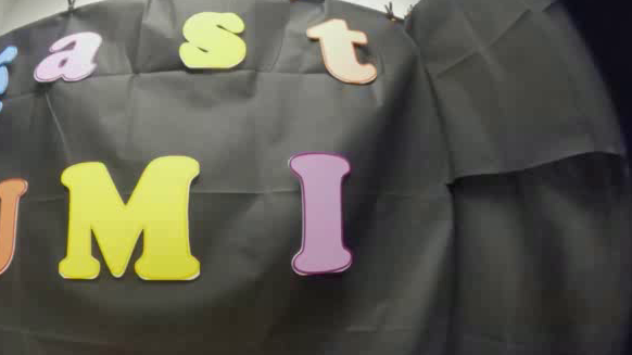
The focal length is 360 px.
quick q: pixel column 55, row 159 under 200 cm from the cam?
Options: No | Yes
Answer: Yes
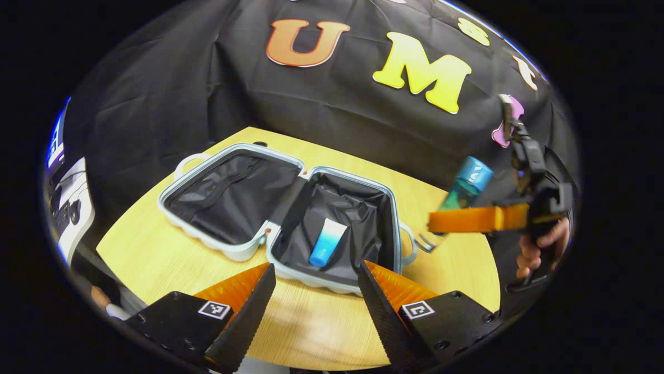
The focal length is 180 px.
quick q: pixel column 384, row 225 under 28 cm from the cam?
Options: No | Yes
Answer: No
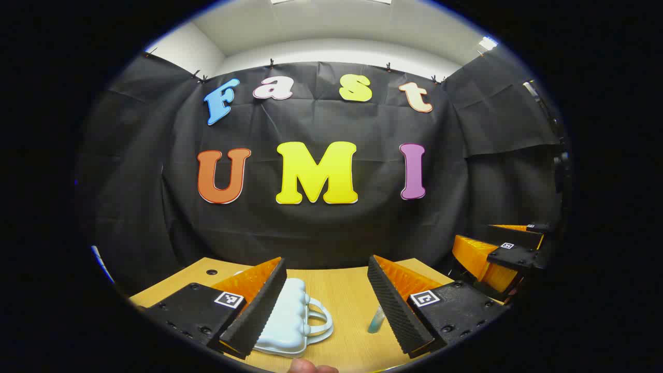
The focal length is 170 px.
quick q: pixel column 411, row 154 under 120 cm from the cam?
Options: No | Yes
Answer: Yes
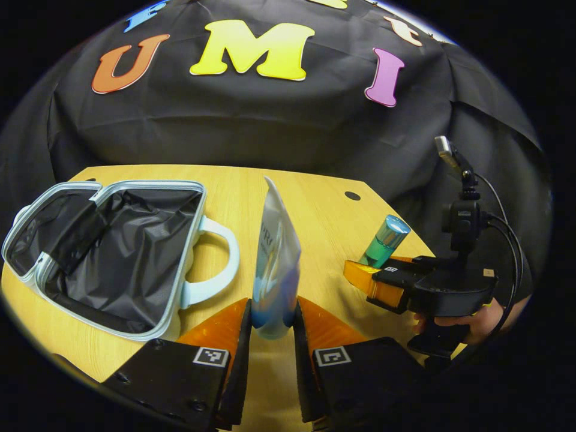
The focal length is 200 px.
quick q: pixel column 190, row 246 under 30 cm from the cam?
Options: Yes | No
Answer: Yes
